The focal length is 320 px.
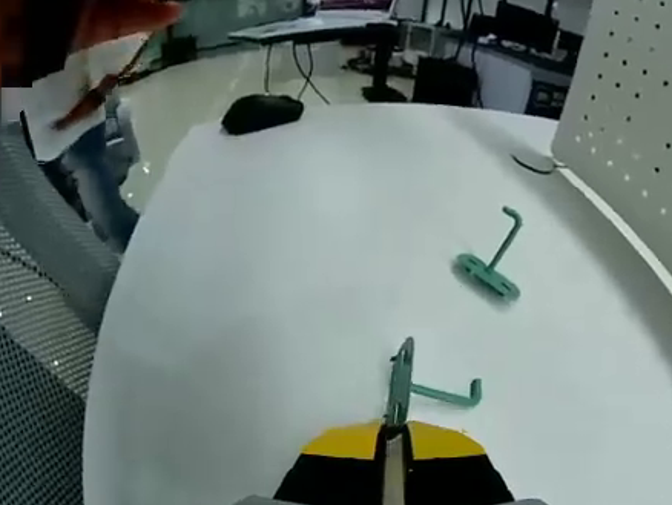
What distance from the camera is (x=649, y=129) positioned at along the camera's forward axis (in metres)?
0.164

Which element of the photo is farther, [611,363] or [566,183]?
[566,183]

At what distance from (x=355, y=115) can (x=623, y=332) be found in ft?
1.207

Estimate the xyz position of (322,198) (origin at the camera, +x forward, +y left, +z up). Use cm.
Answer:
(24.3, 1.0, 4.0)

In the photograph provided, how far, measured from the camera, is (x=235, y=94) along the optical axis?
3310 mm

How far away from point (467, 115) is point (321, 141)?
23.4 cm

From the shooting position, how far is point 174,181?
27.7 centimetres

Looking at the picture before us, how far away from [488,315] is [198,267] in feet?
0.572

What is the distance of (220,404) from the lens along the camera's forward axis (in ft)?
0.421

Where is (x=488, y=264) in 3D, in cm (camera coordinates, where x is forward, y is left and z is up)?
(18.8, -9.6, -0.7)

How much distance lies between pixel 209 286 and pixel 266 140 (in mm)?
203

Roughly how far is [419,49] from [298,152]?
4875 mm

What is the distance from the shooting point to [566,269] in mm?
184

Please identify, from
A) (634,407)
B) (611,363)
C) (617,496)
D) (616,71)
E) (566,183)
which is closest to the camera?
(617,496)

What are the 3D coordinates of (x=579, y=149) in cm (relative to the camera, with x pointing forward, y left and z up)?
(26.0, -25.1, 11.7)

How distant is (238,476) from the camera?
0.343 ft

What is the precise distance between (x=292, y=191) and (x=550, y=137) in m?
0.384

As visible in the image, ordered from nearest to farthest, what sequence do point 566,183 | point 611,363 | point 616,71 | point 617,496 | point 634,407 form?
1. point 617,496
2. point 634,407
3. point 611,363
4. point 616,71
5. point 566,183

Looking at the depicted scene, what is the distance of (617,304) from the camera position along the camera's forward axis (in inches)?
6.19

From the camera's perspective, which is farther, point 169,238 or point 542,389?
point 169,238

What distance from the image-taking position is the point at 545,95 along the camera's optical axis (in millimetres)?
1580

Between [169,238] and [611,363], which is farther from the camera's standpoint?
[169,238]

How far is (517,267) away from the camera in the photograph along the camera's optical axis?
186 mm
